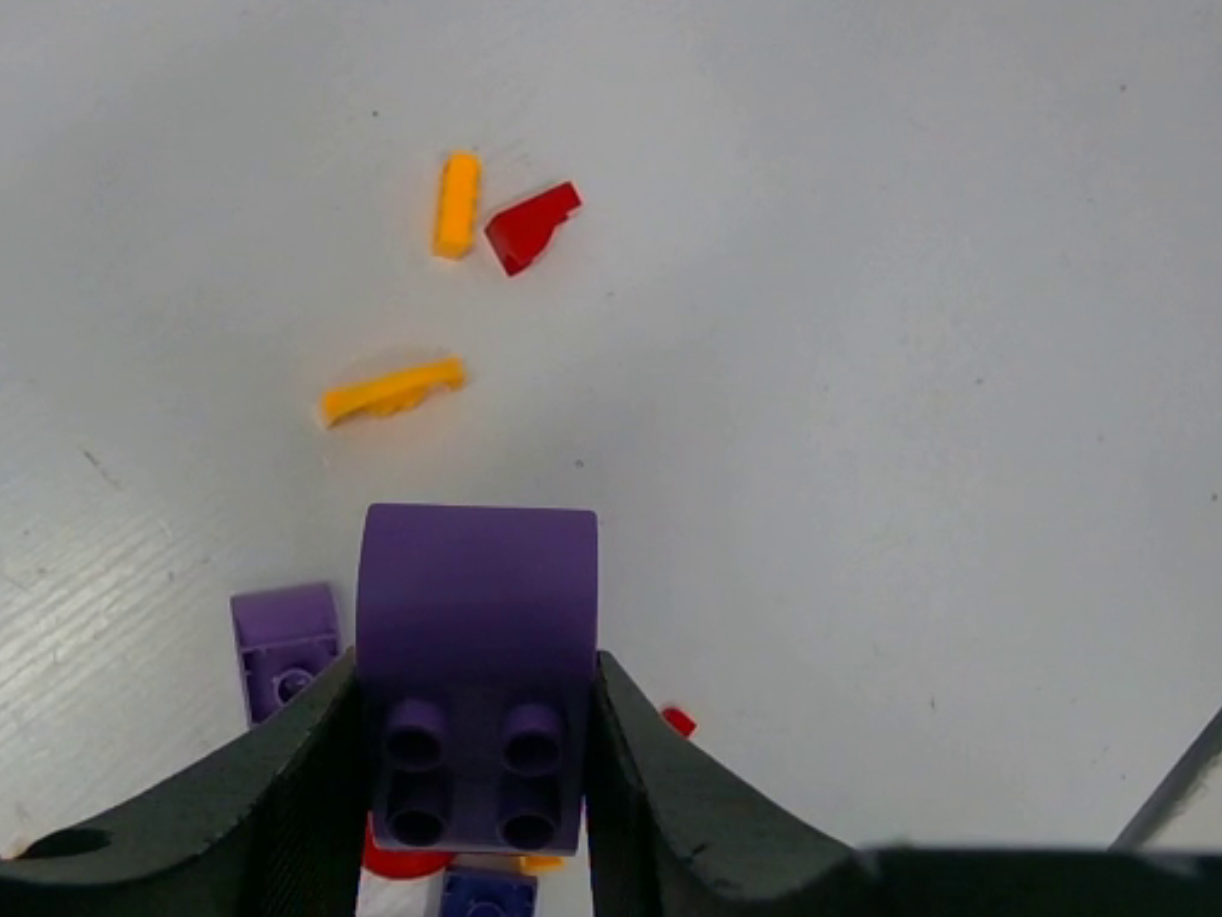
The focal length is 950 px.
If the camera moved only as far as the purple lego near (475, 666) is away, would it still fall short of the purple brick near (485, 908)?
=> Yes
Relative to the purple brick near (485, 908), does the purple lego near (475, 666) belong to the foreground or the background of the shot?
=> The foreground
